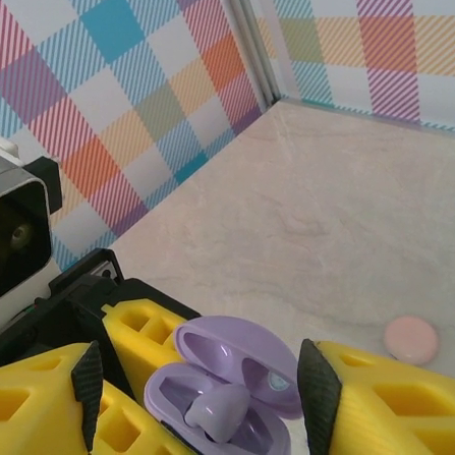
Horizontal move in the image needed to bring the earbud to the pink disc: right.
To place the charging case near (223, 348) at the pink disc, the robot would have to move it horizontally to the right in the image.
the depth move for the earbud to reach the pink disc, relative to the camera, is farther
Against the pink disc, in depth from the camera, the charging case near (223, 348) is closer.
